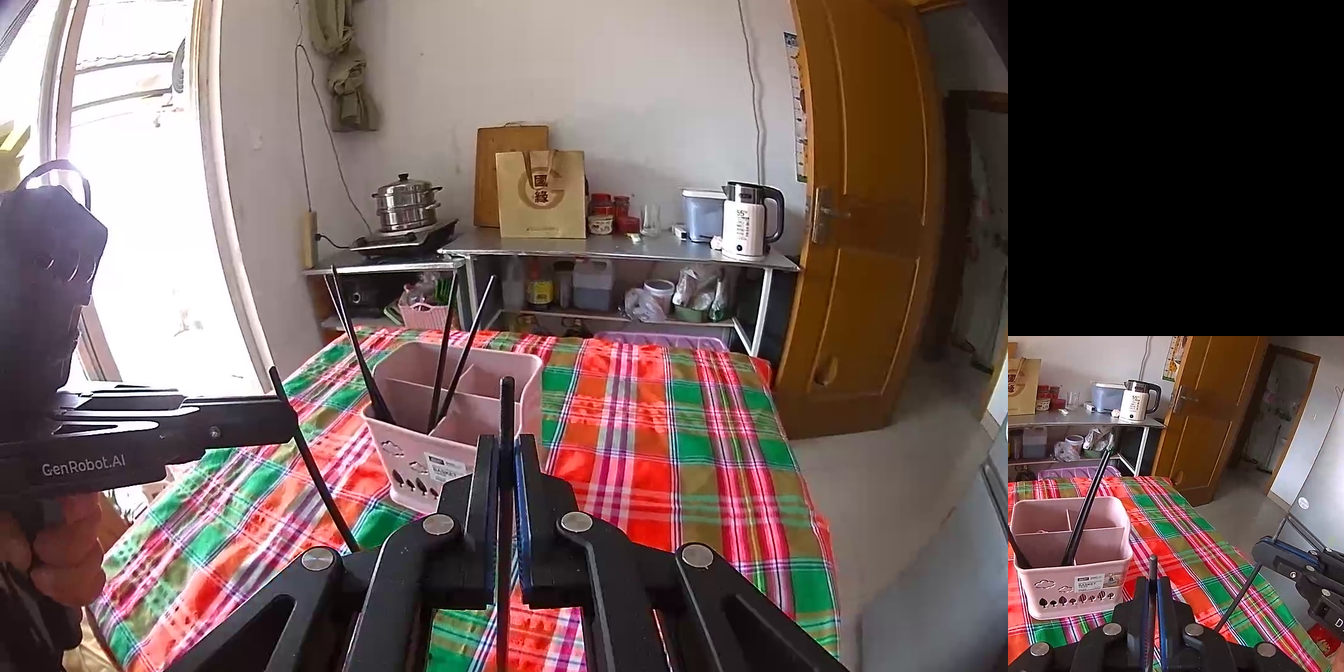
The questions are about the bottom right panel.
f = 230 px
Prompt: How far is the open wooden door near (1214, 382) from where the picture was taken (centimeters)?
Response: 141.1

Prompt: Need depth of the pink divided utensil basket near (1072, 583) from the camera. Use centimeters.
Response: 25.4

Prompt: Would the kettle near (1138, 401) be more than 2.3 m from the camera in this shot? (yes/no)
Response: no

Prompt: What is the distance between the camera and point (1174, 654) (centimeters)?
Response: 6.6

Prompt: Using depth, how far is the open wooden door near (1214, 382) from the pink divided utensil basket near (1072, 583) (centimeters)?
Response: 152.8

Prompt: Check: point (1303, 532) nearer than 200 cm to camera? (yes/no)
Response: yes

